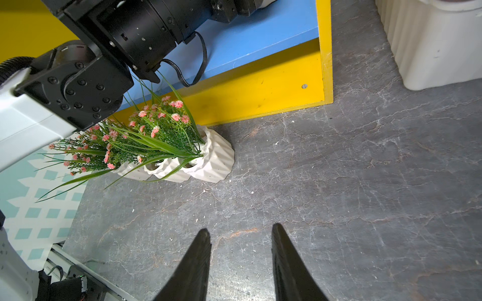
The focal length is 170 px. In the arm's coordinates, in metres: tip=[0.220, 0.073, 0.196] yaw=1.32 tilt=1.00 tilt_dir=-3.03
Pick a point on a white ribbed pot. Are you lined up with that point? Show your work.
White ribbed pot: at (211, 169)
Spot straight below the gripper: (299, 235)
Error right in the picture ≈ -0.126 m
Error up in the picture ≈ 0.096 m
Picture right, in the arm's axes = (cos(yaw), sin(yaw)) = (cos(1.32), sin(1.32)) = (0.248, 0.969)
Picture up, in the arm's axes = (-sin(yaw), cos(yaw)) = (-0.969, 0.248)
Move = error right × picture right + error up × picture up = -0.126 × (0.248, 0.969) + 0.096 × (-0.969, 0.248) = (-0.124, -0.098) m
Target = tip + move = (0.220, 0.073) + (-0.124, -0.098) = (0.096, -0.025) m
Length of the move = √((-0.124)² + (-0.098)²) = 0.158 m
Lined up (within 0.02 m)? 0.158 ≥ 0.02, so no
